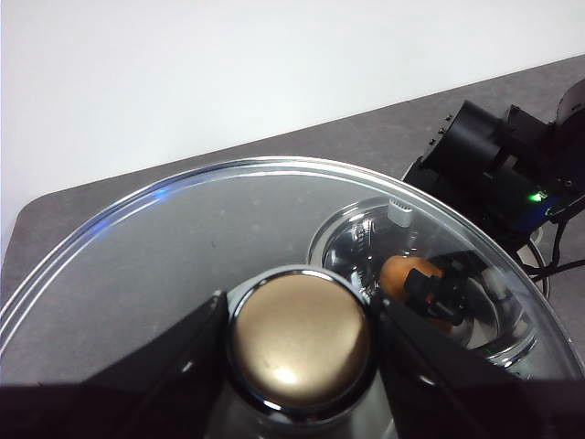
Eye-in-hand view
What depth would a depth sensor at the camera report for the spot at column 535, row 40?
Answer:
approx. 941 mm
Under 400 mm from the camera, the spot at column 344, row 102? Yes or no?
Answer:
no
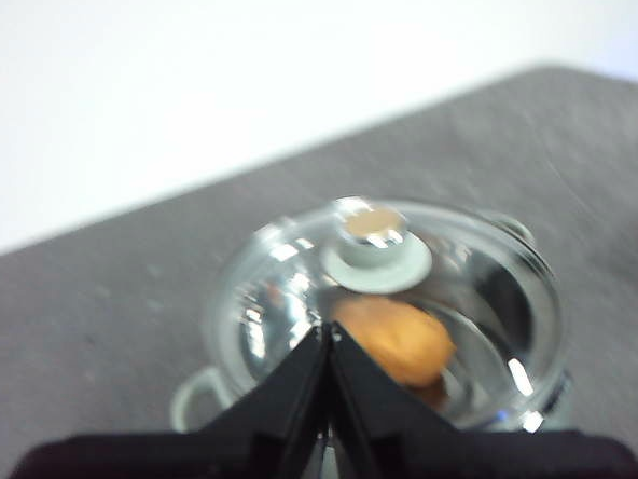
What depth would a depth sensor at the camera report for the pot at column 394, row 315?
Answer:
approx. 370 mm
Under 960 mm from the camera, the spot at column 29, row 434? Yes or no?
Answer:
yes
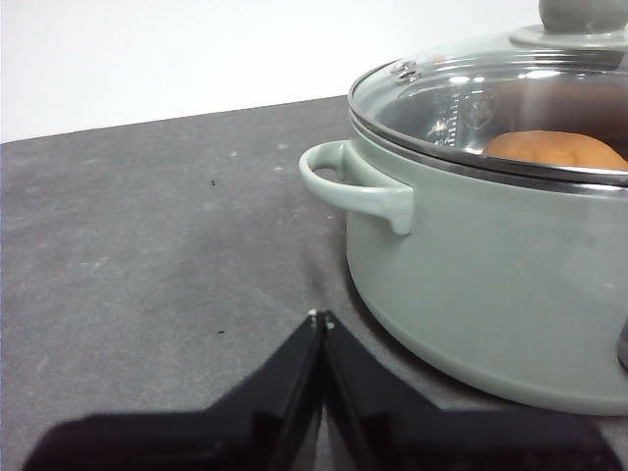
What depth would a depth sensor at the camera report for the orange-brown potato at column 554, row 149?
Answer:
approx. 268 mm
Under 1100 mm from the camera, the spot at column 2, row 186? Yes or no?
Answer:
yes
